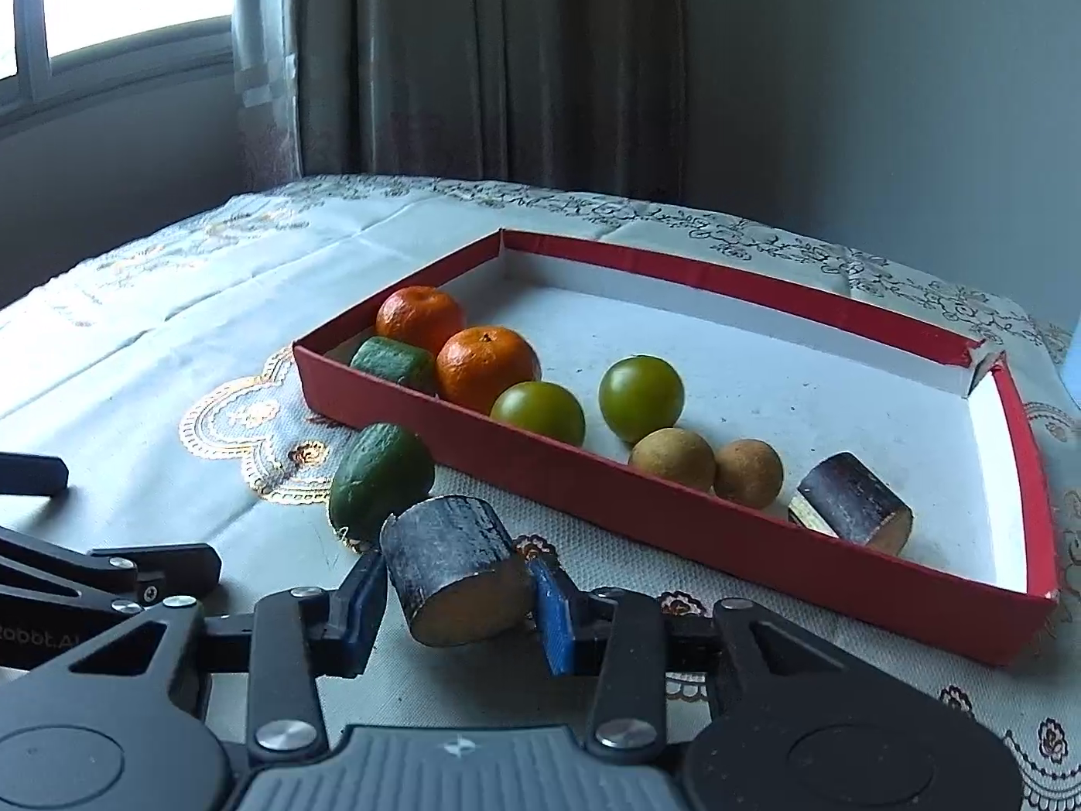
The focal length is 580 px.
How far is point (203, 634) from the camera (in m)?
0.082
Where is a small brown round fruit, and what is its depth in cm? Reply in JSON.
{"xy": [748, 464], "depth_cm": 18.3}
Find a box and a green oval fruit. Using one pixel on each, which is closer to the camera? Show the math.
Box: at (817, 374), depth ≈ 26.0 cm
Green oval fruit: at (387, 471), depth ≈ 18.9 cm
Comparison: 18.9 < 26.0
Closer: green oval fruit
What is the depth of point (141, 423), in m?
0.264
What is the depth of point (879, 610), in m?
0.139
